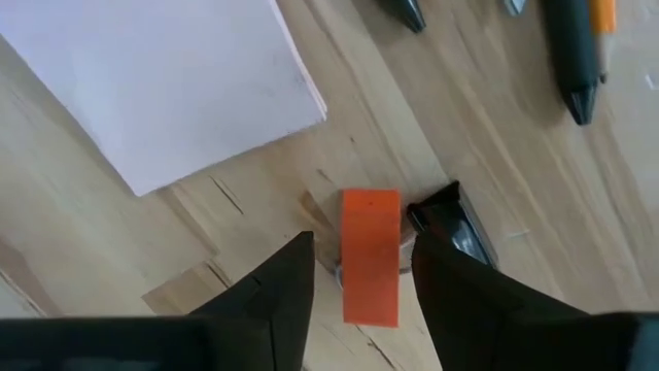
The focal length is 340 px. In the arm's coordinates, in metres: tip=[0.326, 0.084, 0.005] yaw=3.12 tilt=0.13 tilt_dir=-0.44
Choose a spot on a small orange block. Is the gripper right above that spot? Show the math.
Small orange block: pixel (372, 257)
Spot straight below the gripper: (369, 239)
Gap right in the picture ≈ 0.001 m
Gap up in the picture ≈ -0.007 m
Picture right, in the arm's axes = (cos(yaw), sin(yaw)) = (cos(3.12), sin(3.12)) = (-1.000, 0.022)
Picture up, in the arm's axes = (-sin(yaw), cos(yaw)) = (-0.022, -1.000)
Move = gap right × picture right + gap up × picture up = 0.001 × (-1.000, 0.022) + (-0.007) × (-0.022, -1.000) = (-0.001, 0.007) m
Goal = tip + move = (0.326, 0.084) + (-0.001, 0.007) = (0.325, 0.091) m
Distance to move = √((-0.001)² + 0.007²) = 0.007 m
Lined up (within 0.02 m)? 0.007 < 0.02, so yes
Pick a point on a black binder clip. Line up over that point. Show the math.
Black binder clip: pixel (447, 223)
Spot straight below the gripper: (369, 239)
Gap right in the picture ≈ 0.025 m
Gap up in the picture ≈ 0.006 m
Picture right, in the arm's axes = (cos(yaw), sin(yaw)) = (cos(3.12), sin(3.12)) = (-1.000, 0.022)
Picture up, in the arm's axes = (-sin(yaw), cos(yaw)) = (-0.022, -1.000)
Move = gap right × picture right + gap up × picture up = 0.025 × (-1.000, 0.022) + 0.006 × (-0.022, -1.000) = (-0.025, -0.005) m
Goal = tip + move = (0.326, 0.084) + (-0.025, -0.005) = (0.301, 0.079) m
Distance to move = √((-0.025)² + (-0.005)²) = 0.025 m
Lined up before moving (within 0.02 m)? 0.025 ≥ 0.02, so no
